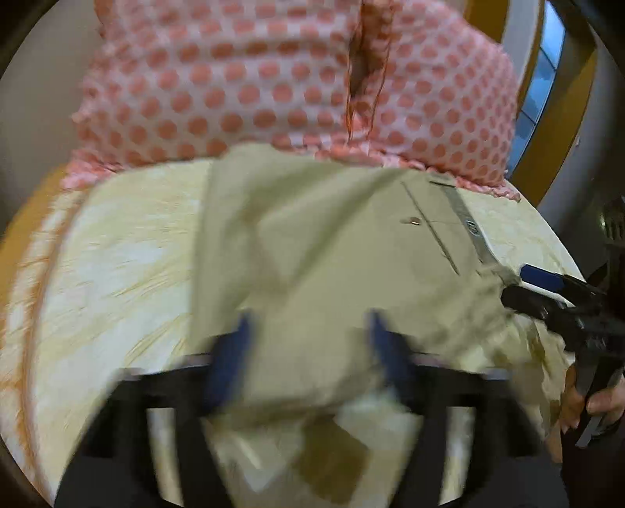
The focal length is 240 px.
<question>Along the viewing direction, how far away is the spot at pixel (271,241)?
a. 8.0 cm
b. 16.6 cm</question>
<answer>b</answer>
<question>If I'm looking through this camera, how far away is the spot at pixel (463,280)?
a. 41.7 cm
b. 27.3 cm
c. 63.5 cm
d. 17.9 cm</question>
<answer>d</answer>
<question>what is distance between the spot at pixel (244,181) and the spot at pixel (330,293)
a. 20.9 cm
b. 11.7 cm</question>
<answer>b</answer>
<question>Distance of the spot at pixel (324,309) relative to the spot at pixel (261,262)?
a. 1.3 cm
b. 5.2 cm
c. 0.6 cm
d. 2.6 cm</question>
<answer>b</answer>
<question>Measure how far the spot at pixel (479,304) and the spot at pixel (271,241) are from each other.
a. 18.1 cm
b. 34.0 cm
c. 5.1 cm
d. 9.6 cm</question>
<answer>a</answer>
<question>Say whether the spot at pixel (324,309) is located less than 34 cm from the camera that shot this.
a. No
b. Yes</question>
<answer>b</answer>
